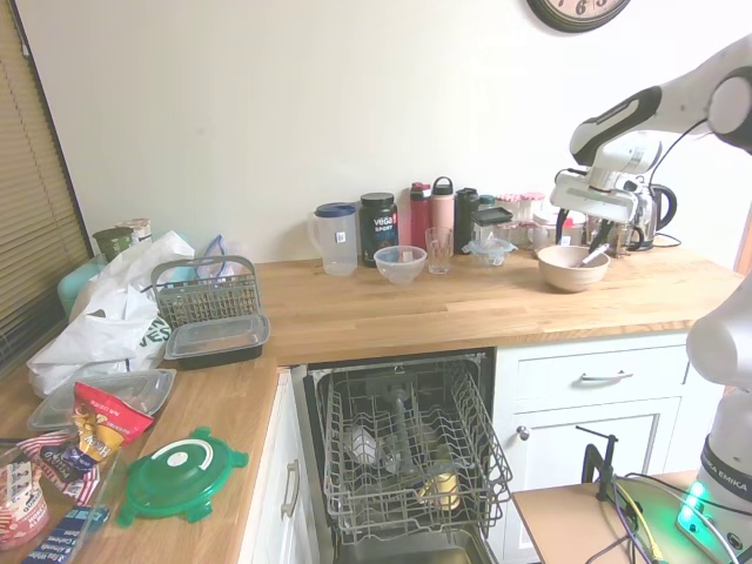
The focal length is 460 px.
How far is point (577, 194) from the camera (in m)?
1.136
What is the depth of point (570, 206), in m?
1.149
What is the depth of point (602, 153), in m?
0.965
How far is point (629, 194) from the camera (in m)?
1.096
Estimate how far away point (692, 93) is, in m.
0.731
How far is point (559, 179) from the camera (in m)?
1.142
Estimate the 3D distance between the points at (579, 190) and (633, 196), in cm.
12.0
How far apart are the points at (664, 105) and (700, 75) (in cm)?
7.7
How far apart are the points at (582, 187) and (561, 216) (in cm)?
8.7
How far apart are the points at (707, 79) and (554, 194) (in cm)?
46.0
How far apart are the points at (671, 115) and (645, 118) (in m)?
0.042
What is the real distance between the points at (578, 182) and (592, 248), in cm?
17.9
